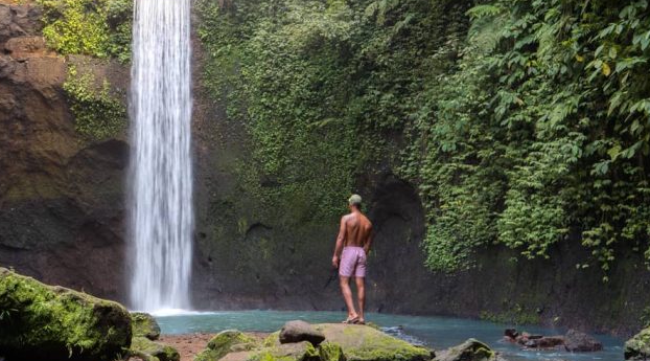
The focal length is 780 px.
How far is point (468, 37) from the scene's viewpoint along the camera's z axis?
1452 cm

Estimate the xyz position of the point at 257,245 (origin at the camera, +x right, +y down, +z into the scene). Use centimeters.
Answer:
(-156, 150, 1824)

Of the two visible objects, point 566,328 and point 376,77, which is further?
point 376,77

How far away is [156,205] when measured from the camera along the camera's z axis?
18189 millimetres

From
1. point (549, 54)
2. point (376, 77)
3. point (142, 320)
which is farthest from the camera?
point (376, 77)

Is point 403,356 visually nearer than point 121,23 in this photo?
Yes

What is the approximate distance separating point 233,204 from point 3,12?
6.75m

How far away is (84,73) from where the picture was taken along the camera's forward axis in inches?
710

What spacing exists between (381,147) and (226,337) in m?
10.2

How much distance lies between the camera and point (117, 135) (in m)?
18.1

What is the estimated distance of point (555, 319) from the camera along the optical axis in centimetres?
1249

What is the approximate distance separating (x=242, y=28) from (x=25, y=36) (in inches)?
199

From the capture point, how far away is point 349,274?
10.5 m

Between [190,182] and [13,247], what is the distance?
13.8ft

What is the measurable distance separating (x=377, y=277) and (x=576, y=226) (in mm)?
5581

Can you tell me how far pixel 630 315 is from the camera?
11.1 m

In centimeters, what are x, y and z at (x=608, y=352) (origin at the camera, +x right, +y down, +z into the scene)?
(356, 215, 986)

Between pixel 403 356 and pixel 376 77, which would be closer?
pixel 403 356

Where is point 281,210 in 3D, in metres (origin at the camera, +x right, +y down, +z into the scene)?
(-1.00, 0.70, 18.16)

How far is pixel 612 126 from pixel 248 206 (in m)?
9.31

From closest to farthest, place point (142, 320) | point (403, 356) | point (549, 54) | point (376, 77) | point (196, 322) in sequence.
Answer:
1. point (403, 356)
2. point (142, 320)
3. point (549, 54)
4. point (196, 322)
5. point (376, 77)

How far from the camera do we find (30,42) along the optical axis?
58.5 feet

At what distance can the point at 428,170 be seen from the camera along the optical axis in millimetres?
15332
